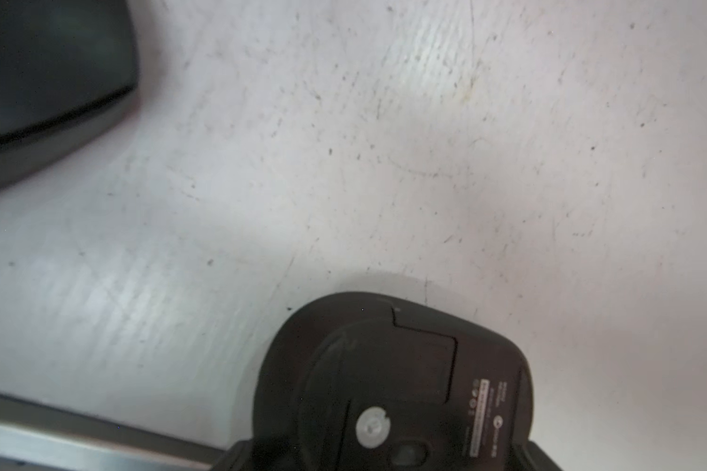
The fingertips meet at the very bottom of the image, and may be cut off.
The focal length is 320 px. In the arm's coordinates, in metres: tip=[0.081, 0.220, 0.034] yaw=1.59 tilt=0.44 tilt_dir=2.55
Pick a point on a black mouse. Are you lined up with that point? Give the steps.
Black mouse: at (45, 55)
Going straight down, the gripper lands at: (393, 458)
Gap right in the picture: about -0.082 m
Gap up in the picture: about 0.101 m
Picture right, in the arm's axes = (cos(yaw), sin(yaw)) = (cos(1.59), sin(1.59)) = (-0.019, 1.000)
Picture up, in the arm's axes = (-sin(yaw), cos(yaw)) = (-1.000, -0.019)
Move = gap right * picture right + gap up * picture up = -0.082 * (-0.019, 1.000) + 0.101 * (-1.000, -0.019) = (-0.099, -0.084) m
Target = tip + move = (0.081, 0.220) + (-0.099, -0.084) = (-0.018, 0.136) m
Distance to move = sqrt((-0.099)^2 + (-0.084)^2) = 0.130 m
Lined up (within 0.02 m)? 0.130 >= 0.02, so no
